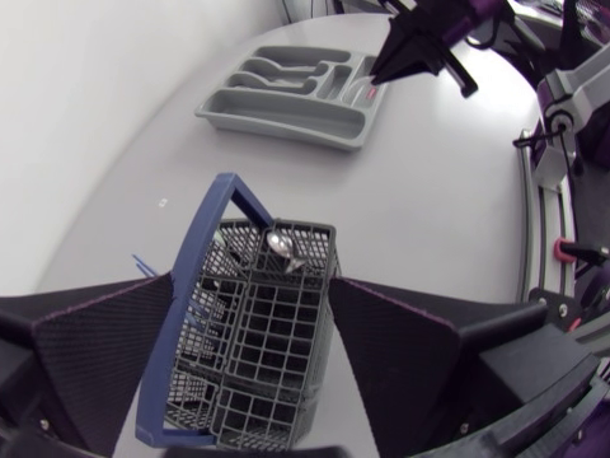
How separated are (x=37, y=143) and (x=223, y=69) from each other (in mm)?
558

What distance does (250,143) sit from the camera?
0.534 meters

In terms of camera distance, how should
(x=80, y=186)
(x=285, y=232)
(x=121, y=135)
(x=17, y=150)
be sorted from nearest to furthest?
1. (x=285, y=232)
2. (x=17, y=150)
3. (x=80, y=186)
4. (x=121, y=135)

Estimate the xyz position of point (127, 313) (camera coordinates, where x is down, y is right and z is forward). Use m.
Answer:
(0.025, -0.047, 0.066)

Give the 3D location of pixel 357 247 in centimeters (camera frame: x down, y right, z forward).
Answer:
(2.5, 7.2, 38.8)

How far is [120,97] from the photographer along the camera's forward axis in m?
0.585

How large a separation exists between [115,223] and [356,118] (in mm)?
528

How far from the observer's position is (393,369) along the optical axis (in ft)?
0.224

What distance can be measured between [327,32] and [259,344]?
0.838 meters

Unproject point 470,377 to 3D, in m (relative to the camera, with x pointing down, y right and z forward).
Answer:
(0.029, 0.034, 0.044)

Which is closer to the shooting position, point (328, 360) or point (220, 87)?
point (328, 360)

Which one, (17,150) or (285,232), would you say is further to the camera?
(17,150)

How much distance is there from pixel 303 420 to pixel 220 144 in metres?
0.512

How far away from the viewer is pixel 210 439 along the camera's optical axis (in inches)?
7.28

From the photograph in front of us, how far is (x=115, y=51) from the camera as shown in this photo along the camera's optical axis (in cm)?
51.8

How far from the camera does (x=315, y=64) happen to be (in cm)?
60.7

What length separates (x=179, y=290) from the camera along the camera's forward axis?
0.162 m

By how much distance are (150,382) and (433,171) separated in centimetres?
44.5

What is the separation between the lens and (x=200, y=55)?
0.785 m

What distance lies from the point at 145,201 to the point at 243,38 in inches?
32.41

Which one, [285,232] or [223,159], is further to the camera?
[223,159]

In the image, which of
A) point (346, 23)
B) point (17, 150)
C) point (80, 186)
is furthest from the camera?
point (346, 23)

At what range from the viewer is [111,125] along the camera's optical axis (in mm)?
590
